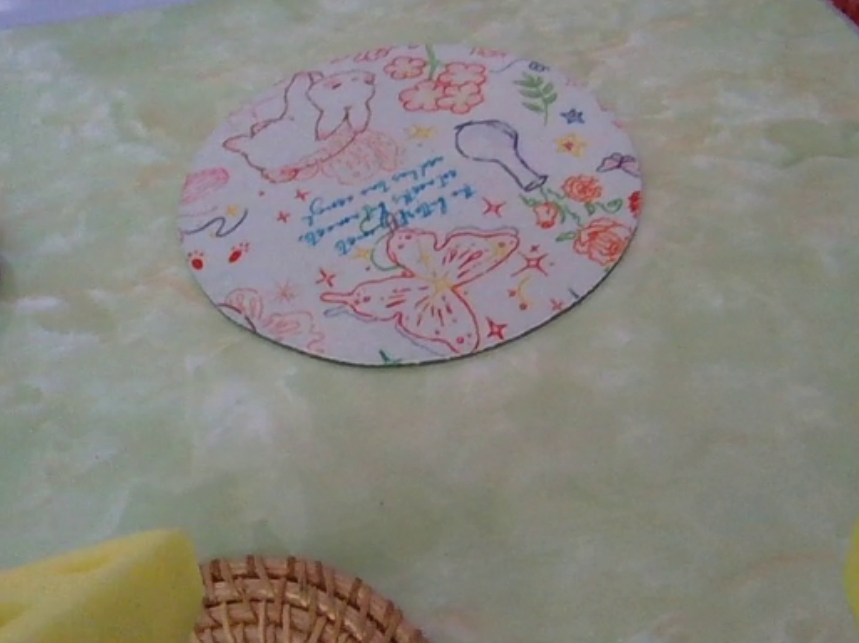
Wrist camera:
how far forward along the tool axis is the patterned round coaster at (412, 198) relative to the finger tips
165 millimetres
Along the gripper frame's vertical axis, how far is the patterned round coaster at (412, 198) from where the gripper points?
Up: 5 millimetres
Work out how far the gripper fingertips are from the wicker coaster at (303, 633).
82 millimetres
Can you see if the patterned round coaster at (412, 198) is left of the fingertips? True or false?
True
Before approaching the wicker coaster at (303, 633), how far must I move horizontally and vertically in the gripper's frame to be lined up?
Left: 48 millimetres, down: 58 millimetres
